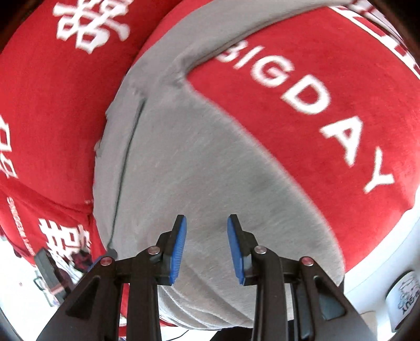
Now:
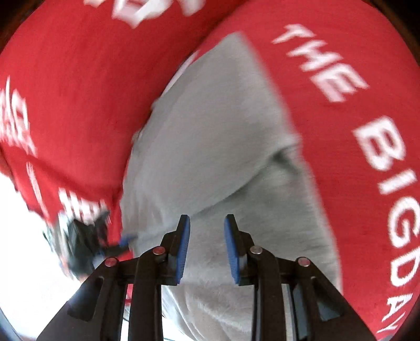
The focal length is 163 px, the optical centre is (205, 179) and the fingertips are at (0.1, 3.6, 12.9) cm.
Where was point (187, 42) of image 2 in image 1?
[125, 60]
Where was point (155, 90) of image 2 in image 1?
[107, 99]
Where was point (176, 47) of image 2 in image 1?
[118, 64]
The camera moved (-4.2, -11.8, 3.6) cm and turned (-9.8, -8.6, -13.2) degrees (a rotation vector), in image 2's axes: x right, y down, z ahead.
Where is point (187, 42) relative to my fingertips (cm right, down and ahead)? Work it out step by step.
Same point in image 1: (125, 60)
Lens distortion: too large to triangulate
Depth ≈ 17.4 cm
Right of the camera ≈ -2.7 cm
Down from the camera ≈ -19.9 cm
From the fingertips = (right, down, depth) - fingertips = (-2.7, -19.9, 17.4) - (0.1, 3.6, 12.9) = (-2.8, -23.5, 4.5) cm
Between the fingers? no
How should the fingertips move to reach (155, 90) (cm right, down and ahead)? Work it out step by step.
Same point in image 1: (107, 99)
Lens distortion: too large to triangulate
Depth ≈ 24.0 cm
Right of the camera ≈ -8.7 cm
Down from the camera ≈ -15.4 cm
From the fingertips = (right, down, depth) - fingertips = (-8.7, -15.4, 24.0) - (0.1, 3.6, 12.9) = (-8.8, -19.0, 11.1) cm
Between the fingers? no
